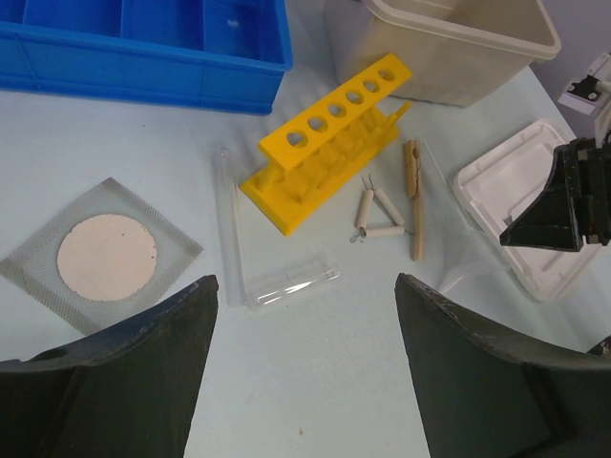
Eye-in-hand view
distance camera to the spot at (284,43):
16.5 in
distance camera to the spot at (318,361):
15.0 in
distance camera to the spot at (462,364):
3.4 in
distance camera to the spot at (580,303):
20.8 in
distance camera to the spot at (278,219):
16.3 in
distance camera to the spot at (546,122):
25.4 in
